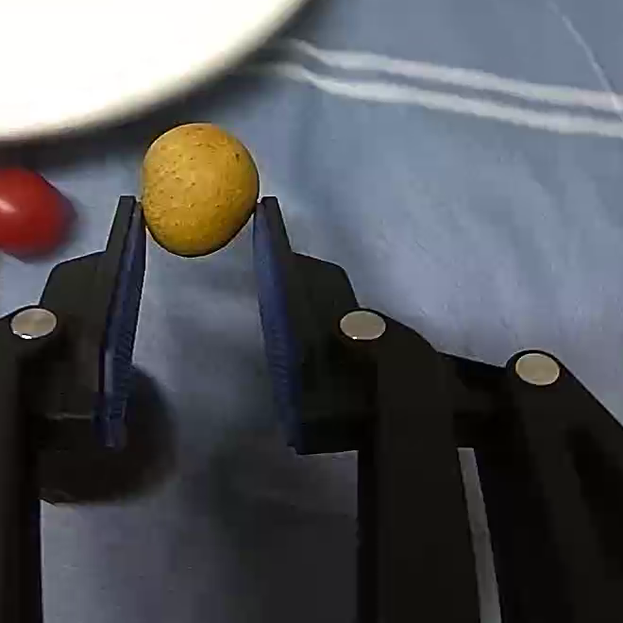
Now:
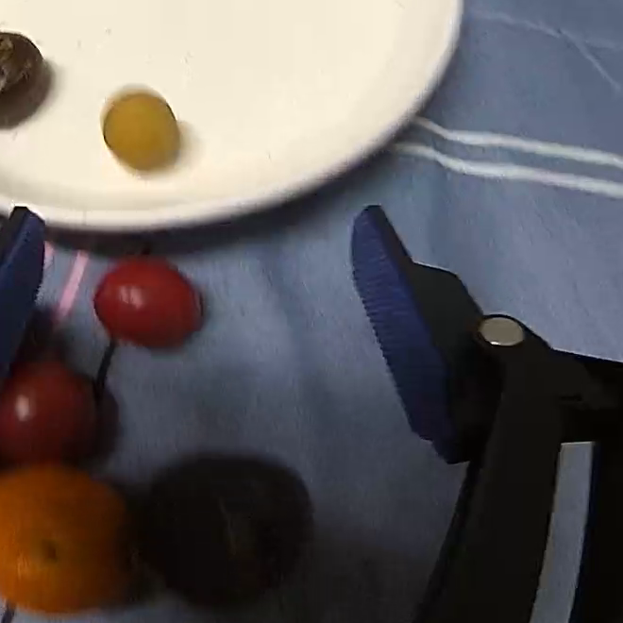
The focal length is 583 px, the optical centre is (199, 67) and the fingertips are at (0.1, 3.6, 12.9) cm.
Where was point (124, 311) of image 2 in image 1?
out of view
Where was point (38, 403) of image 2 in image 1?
out of view
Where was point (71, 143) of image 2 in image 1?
out of view
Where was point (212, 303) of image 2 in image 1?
[82, 212]
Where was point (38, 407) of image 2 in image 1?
out of view
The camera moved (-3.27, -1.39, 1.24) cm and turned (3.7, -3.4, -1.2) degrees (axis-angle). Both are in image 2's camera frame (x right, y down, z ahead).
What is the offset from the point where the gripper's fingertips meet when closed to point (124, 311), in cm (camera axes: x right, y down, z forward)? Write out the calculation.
Same point in image 1: out of view, so can't triangulate
Depth ≈ 15.1 cm
Right of the camera ≈ -2.1 cm
Down from the camera ≈ 6.8 cm
From the fingertips = (right, down, depth) − fingertips = (-2.1, 6.8, 15.1) − (0.1, 3.6, 12.9) = (-2.2, 3.2, 2.2) cm
Between the fingers? no
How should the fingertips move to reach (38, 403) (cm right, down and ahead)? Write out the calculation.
Same point in image 1: out of view, so can't triangulate
Depth ≈ 13.0 cm
Right of the camera ≈ -4.2 cm
Down from the camera ≈ 8.8 cm
From the fingertips = (right, down, depth) − fingertips = (-4.2, 8.8, 13.0) − (0.1, 3.6, 12.9) = (-4.3, 5.2, 0.1) cm
Between the fingers? no
